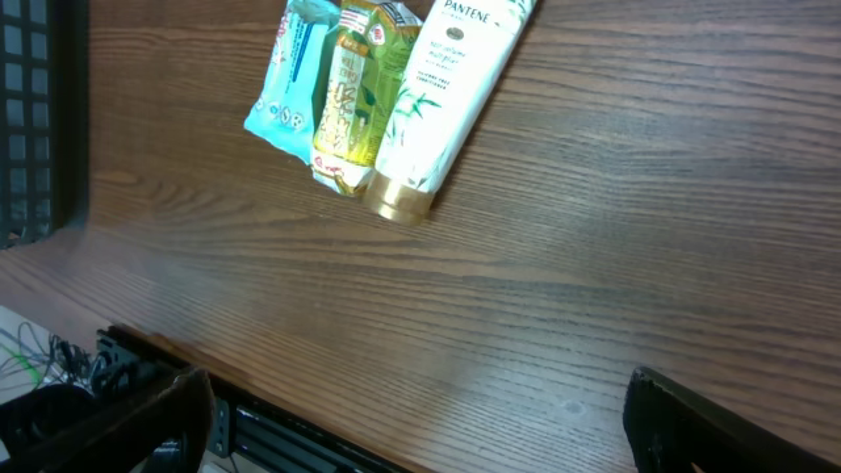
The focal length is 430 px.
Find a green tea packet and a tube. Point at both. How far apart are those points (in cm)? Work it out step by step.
Green tea packet: at (377, 24), depth ≈ 28.9 cm
Tube: at (471, 32), depth ≈ 27.3 cm
Difference across the image ≈ 6.3 cm
Depth difference = 28.9 - 27.3 = 1.6 cm
Straight-line distance = sqrt(difference across the image^2 + depth difference^2) = sqrt(6.3^2 + 1.6^2) = 6.5 cm
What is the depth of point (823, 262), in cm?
23.2
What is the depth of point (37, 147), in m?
0.464
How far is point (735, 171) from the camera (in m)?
0.245
